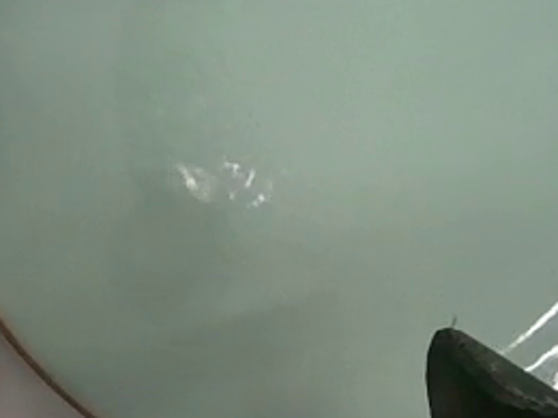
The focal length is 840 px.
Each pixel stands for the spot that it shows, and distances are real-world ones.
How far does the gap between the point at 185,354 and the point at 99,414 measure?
0.026 m

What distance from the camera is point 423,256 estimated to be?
0.220m

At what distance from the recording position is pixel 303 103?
198 mm

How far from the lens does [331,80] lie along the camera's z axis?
200mm

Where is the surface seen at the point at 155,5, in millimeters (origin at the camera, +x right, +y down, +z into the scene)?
(-26, -43, 180)

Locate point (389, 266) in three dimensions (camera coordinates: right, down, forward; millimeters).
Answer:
(28, 15, 217)

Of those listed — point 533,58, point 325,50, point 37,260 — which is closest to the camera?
point 37,260

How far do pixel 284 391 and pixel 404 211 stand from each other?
0.179 ft

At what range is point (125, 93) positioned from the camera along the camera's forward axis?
18.1 centimetres

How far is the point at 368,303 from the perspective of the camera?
216mm

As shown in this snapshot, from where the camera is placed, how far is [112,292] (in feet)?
0.602

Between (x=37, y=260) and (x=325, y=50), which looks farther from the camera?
(x=325, y=50)

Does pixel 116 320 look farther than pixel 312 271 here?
No

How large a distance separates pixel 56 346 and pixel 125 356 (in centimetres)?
1.7

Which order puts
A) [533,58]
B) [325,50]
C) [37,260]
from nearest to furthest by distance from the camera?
[37,260] < [325,50] < [533,58]

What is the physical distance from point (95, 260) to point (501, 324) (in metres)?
0.116

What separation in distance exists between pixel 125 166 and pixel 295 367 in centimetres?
6.6

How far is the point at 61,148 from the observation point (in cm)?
17.5

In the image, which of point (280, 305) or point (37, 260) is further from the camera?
point (280, 305)

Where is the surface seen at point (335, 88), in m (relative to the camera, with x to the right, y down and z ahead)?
(0.013, -0.028, 0.200)

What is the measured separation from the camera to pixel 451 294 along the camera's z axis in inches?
8.90

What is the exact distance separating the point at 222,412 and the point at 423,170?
7.9 centimetres

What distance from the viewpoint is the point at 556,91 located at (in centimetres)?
22.5
